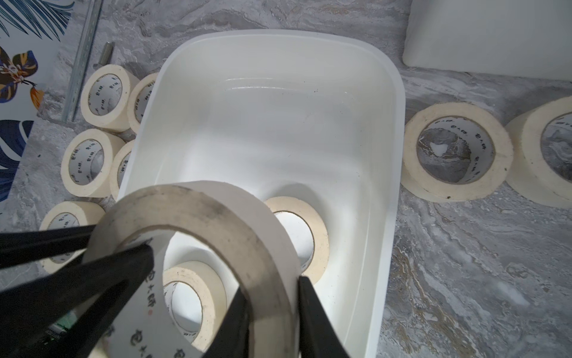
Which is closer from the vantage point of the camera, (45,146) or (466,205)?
(466,205)

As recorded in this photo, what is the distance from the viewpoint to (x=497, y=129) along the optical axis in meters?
0.24

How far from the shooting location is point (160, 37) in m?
0.42

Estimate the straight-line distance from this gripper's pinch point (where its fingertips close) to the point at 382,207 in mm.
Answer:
159

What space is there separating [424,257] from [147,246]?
316 mm

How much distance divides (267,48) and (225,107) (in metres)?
0.12

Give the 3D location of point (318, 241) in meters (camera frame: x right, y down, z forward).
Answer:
(0.054, 0.079, 0.255)

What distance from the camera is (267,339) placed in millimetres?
70

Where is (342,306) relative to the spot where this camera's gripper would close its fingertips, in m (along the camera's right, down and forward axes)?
(0.088, 0.113, 0.173)

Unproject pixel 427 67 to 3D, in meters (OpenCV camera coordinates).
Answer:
(0.222, -0.147, 0.294)

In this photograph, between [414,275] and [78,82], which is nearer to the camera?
[414,275]

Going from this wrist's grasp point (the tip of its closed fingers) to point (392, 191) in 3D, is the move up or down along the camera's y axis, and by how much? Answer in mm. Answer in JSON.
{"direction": "up", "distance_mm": 36}

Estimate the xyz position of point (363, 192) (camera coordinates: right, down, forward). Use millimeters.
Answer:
(123, 22, 282)

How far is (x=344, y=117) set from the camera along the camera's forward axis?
0.31 metres

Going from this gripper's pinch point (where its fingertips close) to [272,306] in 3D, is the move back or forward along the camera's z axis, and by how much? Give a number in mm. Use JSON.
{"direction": "back", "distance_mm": 26}

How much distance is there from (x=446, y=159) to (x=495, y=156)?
0.05m

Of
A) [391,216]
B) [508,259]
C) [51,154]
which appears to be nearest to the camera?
[391,216]

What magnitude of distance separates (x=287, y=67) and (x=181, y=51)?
0.559 ft

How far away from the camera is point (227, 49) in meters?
0.32

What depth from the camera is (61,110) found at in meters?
0.45

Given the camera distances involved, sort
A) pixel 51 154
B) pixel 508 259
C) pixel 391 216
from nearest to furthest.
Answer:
pixel 391 216, pixel 508 259, pixel 51 154

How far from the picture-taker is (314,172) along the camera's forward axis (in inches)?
12.14

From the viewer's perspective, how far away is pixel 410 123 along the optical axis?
264 millimetres

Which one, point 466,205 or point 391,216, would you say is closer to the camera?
point 391,216

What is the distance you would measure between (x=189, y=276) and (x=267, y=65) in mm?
327

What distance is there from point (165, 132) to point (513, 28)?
448 mm

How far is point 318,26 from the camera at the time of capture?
1.176ft
